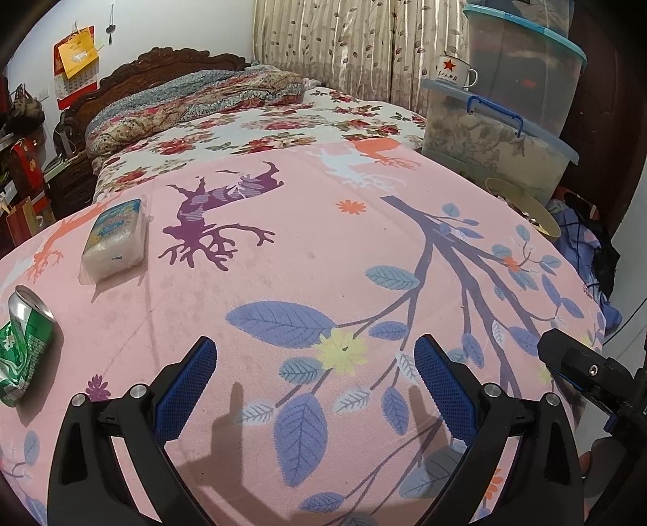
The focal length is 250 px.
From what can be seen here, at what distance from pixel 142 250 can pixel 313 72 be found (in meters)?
1.866

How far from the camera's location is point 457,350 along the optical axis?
153 millimetres

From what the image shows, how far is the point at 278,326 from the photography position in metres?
0.161

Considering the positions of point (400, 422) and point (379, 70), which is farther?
point (379, 70)

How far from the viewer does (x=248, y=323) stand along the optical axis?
16.1 cm

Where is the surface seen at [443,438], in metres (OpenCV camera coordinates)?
(0.076, 0.101, 0.110)

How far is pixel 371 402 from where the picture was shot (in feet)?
0.421

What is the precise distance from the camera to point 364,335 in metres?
0.160

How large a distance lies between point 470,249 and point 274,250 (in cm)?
21.0

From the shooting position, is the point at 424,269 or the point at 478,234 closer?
the point at 424,269

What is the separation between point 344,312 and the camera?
0.173 m

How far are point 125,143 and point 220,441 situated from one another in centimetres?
133.2

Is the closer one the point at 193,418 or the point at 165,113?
the point at 193,418

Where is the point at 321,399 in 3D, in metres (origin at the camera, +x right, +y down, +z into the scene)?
(0.003, 0.073, 0.129)

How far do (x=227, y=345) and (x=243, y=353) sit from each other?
1.2 centimetres

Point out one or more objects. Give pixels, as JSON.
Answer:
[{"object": "red star", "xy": [449, 64]}, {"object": "dented green aluminium drink can", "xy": [25, 344]}]

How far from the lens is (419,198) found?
31.2 cm

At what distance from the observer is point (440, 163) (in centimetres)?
60.4
